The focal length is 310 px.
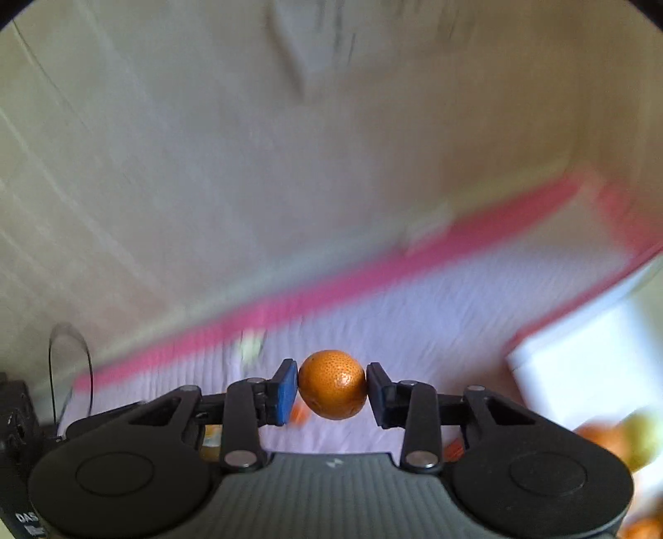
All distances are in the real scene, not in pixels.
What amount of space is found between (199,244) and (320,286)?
0.154m

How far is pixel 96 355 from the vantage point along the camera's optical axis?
426 mm

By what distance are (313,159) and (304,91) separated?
7.4cm

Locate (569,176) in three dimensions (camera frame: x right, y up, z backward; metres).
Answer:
(0.315, 0.147, -0.297)

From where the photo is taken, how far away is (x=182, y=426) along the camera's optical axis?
0.210ft

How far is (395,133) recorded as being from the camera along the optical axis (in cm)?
27.9

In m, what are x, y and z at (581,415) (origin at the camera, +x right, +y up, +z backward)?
(0.214, -0.111, -0.181)

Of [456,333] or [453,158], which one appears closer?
[456,333]

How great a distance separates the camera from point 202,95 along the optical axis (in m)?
0.213

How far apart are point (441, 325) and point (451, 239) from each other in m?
0.113

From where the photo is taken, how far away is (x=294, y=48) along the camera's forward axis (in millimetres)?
196

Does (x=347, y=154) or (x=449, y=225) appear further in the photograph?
(x=449, y=225)

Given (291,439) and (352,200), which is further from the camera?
(352,200)

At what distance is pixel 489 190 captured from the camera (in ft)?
1.116

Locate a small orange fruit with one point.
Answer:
(300, 412)

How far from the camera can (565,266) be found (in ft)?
0.840

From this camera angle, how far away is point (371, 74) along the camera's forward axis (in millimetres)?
226

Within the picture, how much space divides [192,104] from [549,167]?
44.0cm
